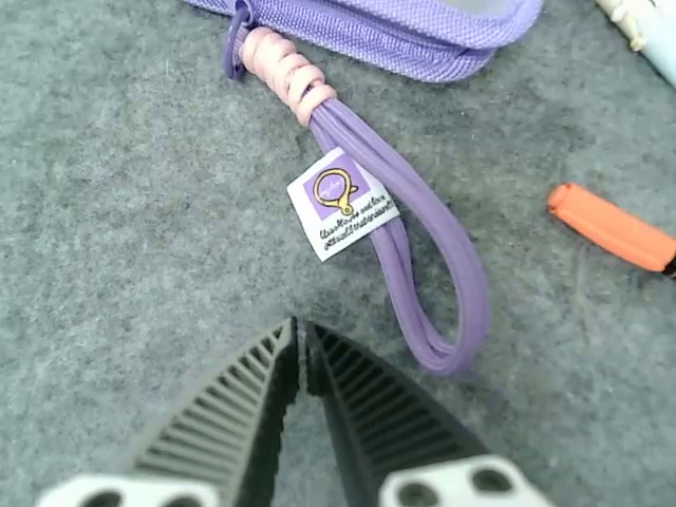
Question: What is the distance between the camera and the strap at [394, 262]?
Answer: 152mm.

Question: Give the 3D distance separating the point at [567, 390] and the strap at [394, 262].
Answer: 67mm.

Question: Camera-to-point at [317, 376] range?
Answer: 120mm.

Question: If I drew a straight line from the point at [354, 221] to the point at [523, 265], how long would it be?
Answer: 59mm.

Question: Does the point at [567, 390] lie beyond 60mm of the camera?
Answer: Yes.

